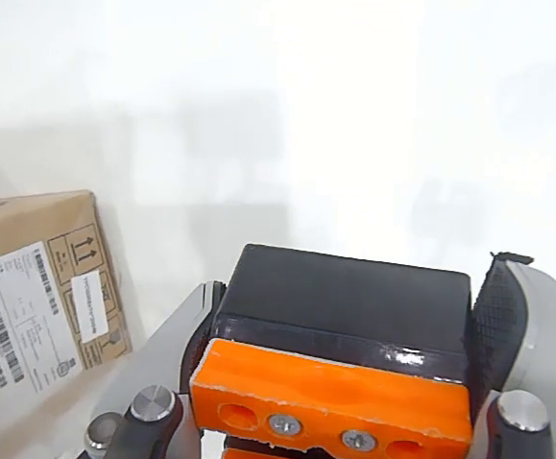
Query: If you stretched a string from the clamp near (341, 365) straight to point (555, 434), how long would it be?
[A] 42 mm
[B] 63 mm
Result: A
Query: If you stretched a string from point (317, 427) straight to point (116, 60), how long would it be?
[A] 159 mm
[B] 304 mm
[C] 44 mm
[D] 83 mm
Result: B
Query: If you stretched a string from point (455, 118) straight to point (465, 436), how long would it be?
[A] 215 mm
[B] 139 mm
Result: A
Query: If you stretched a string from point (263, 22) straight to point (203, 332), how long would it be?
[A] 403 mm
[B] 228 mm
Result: B
